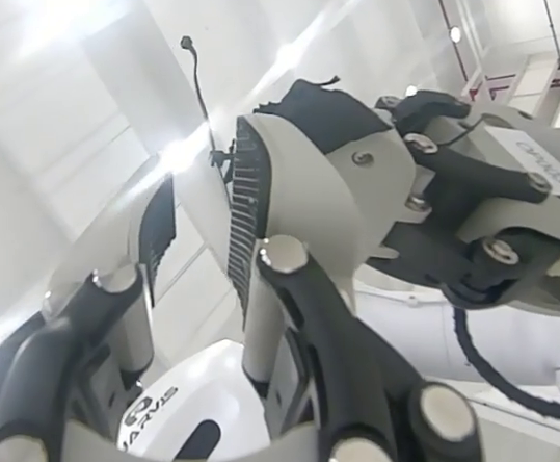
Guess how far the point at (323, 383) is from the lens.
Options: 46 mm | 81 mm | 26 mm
81 mm
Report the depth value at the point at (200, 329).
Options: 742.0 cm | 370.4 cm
370.4 cm
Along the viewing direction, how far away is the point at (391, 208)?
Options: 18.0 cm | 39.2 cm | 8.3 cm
18.0 cm
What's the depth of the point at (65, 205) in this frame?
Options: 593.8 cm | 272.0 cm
272.0 cm
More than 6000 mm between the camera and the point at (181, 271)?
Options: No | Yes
No
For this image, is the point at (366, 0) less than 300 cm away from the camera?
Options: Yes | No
No
